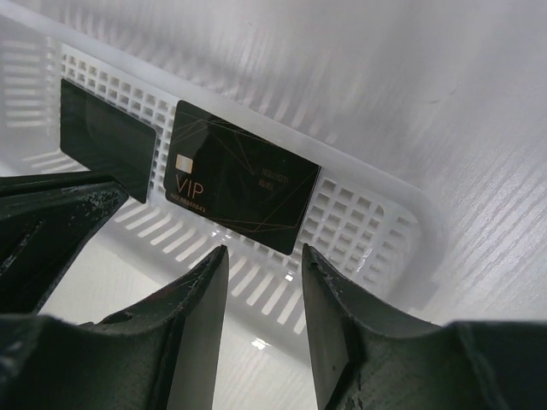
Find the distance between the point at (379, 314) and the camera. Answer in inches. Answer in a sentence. The estimated depth of the point at (379, 314) from the camera is 3.0in.
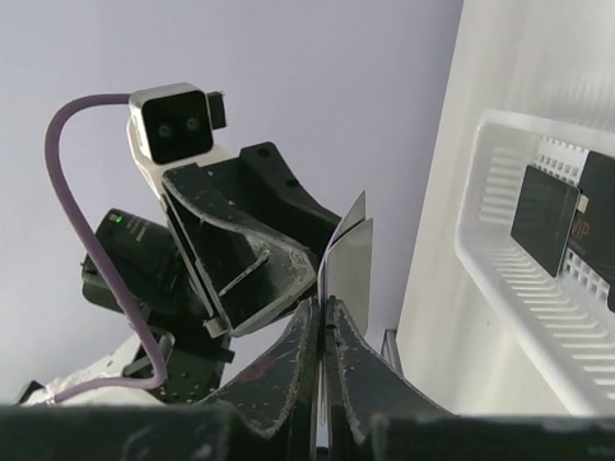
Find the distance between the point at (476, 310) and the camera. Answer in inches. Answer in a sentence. The estimated depth of the point at (476, 310) from the camera is 16.6in.
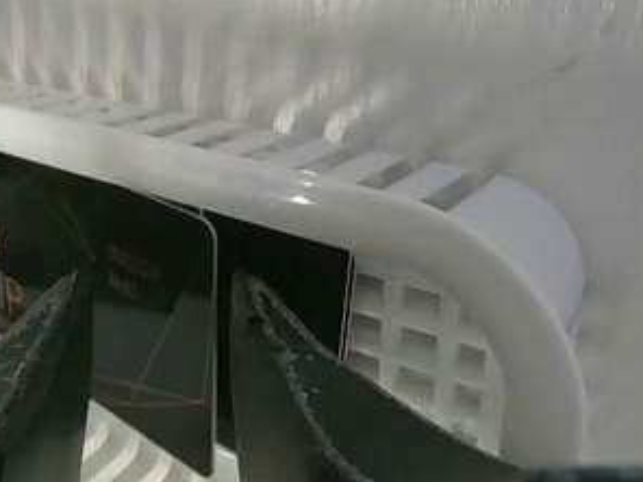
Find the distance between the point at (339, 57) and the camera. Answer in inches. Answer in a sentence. The estimated depth of the point at (339, 57) from the camera is 5.2in.
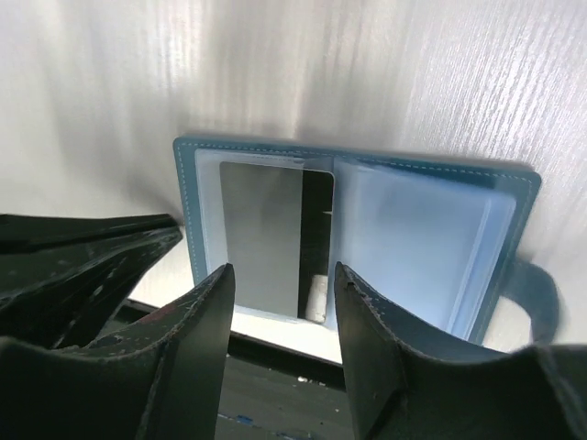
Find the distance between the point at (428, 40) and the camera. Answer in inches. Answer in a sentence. The estimated depth of the point at (428, 40) from the camera is 5.2in.
